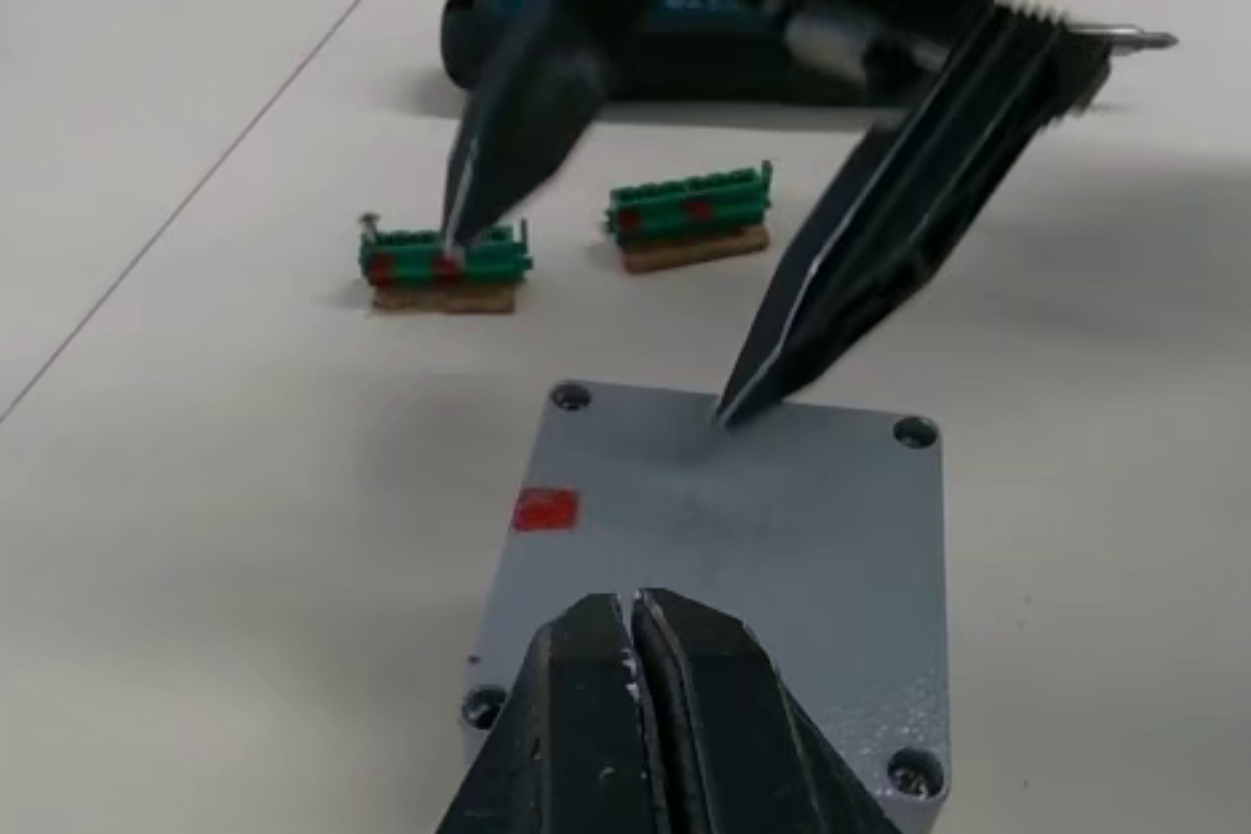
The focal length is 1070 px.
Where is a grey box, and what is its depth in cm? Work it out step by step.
Pixel: (800, 525)
Edge pixels: (517, 511), (944, 640)
Span in pixels = √((944 - 517)² + (640 - 511)²) = 446 px
Actual span ≈ 6.6 cm
Depth = focal length × actual span / span in pixels = 1070 × 6.6 / 446 = 15.8 cm
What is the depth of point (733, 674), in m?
0.073
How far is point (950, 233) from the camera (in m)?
0.163
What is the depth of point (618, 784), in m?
0.065
